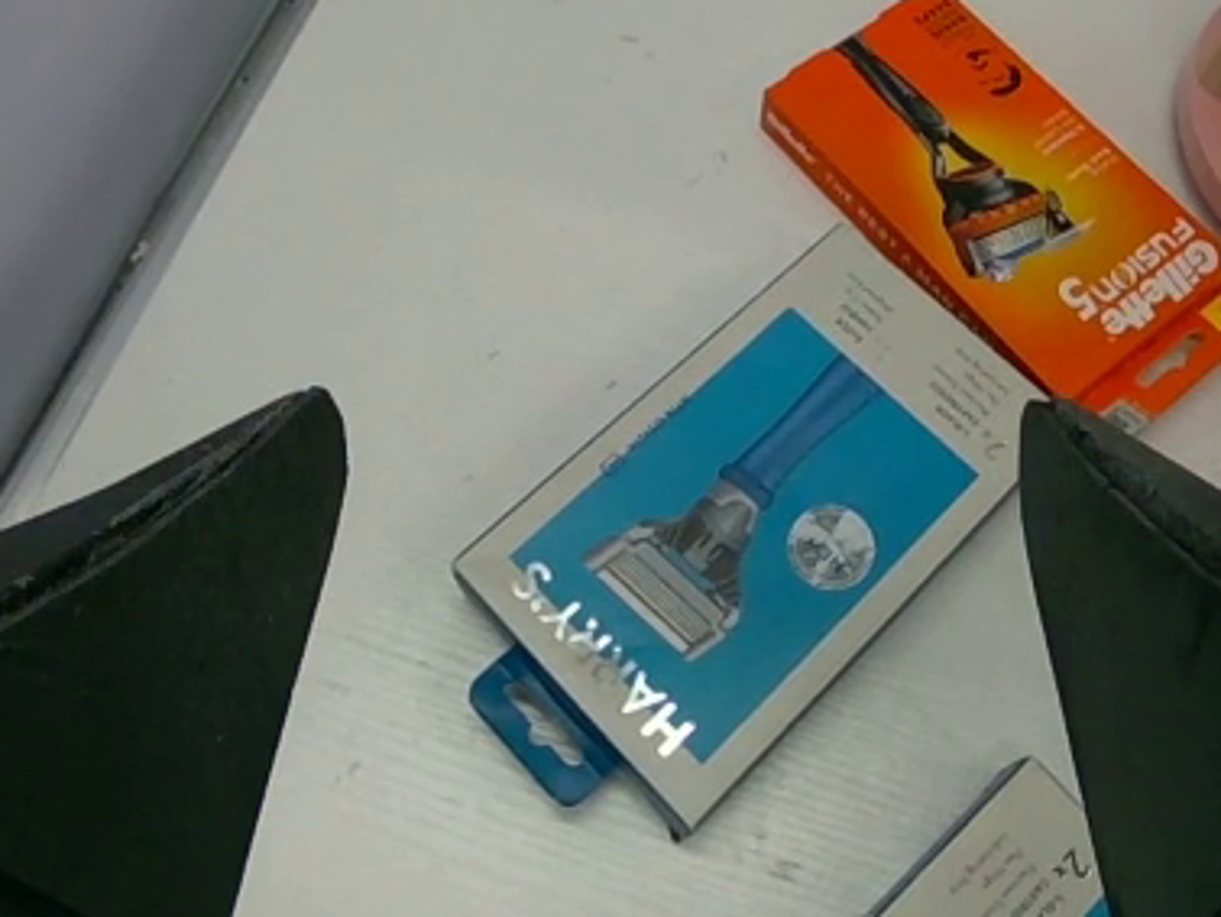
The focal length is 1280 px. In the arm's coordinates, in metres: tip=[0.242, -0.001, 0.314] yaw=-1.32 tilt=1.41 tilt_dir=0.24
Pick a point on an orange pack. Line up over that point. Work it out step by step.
Orange pack: at (934, 134)
Spot straight below the gripper: (668, 773)
Offset right in the picture ≈ 0.098 m
Offset up in the picture ≈ 0.243 m
Picture right, in the arm's axes = (cos(yaw), sin(yaw)) = (cos(-1.32), sin(-1.32)) = (0.248, -0.969)
Picture up, in the arm's axes = (-sin(yaw), cos(yaw)) = (0.969, 0.248)
Move = offset right · picture right + offset up · picture up = 0.098 · (0.248, -0.969) + 0.243 · (0.969, 0.248) = (0.260, -0.035) m
Goal = tip + move = (0.242, -0.001) + (0.260, -0.035) = (0.502, -0.036) m
Length of the move = √(0.260² + (-0.035)²) = 0.262 m
Lined up before the move (within 0.02 m)? 0.262 ≥ 0.02, so no
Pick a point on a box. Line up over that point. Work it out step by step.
Box: at (704, 565)
Spot straight below the gripper: (668, 773)
Offset right in the picture ≈ 0.010 m
Offset up in the picture ≈ 0.063 m
Picture right, in the arm's axes = (cos(yaw), sin(yaw)) = (cos(-1.32), sin(-1.32)) = (0.248, -0.969)
Picture up, in the arm's axes = (-sin(yaw), cos(yaw)) = (0.969, 0.248)
Move = offset right · picture right + offset up · picture up = 0.010 · (0.248, -0.969) + 0.063 · (0.969, 0.248) = (0.064, 0.006) m
Goal = tip + move = (0.242, -0.001) + (0.064, 0.006) = (0.306, 0.005) m
Length of the move = √(0.064² + 0.006²) = 0.064 m
Lined up before the move (within 0.02 m)? 0.064 ≥ 0.02, so no
